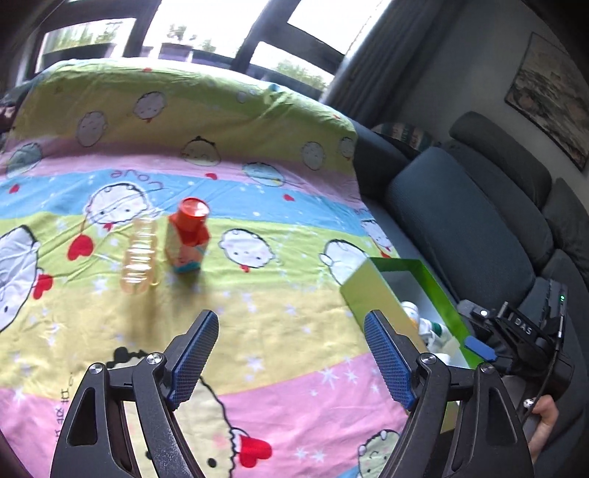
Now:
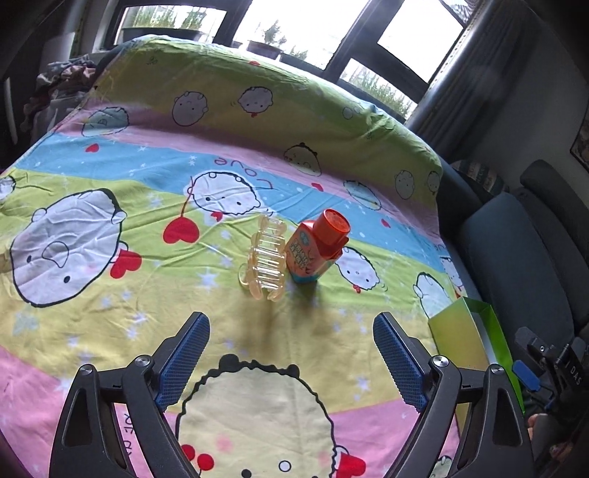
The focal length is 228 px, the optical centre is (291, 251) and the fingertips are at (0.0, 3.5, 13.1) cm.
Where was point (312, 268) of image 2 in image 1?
[184, 257]
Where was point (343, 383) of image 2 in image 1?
[230, 364]
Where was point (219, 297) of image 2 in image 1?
[109, 298]
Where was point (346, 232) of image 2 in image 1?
[205, 216]
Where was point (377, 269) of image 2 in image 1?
[271, 245]
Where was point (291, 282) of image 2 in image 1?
[172, 273]
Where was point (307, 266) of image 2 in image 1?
[179, 256]
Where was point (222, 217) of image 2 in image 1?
[112, 226]
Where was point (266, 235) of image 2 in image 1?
[140, 235]
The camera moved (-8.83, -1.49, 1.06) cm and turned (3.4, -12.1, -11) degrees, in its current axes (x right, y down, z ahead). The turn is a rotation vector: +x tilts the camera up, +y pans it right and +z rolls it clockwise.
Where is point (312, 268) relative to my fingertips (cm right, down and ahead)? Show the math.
In image 1: (184, 257)
Lens distortion: too large to triangulate
Depth ≈ 23.4 cm
Right of the camera = (x - centre x) · depth / focal length = (312 - 291) · 23.4 / 228 = 2.2 cm
Down from the camera = (y - centre y) · depth / focal length = (268 - 251) · 23.4 / 228 = 1.7 cm
From the fingertips = (right, down, depth) - fingertips = (2.2, 1.7, 23.4) - (0.0, 3.5, 13.1) = (2.2, -1.8, 10.3) cm
Would closing now pinch that exact spot? no
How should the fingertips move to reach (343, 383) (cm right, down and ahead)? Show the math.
In image 1: (230, 364)
Lens distortion: too large to triangulate
Depth ≈ 19.0 cm
Right of the camera ≈ 5.0 cm
Down from the camera ≈ 12.7 cm
From the fingertips = (right, down, depth) - fingertips = (5.0, 12.7, 19.0) - (0.0, 3.5, 13.1) = (5.0, 9.2, 5.9) cm
Would closing now pinch that exact spot? no
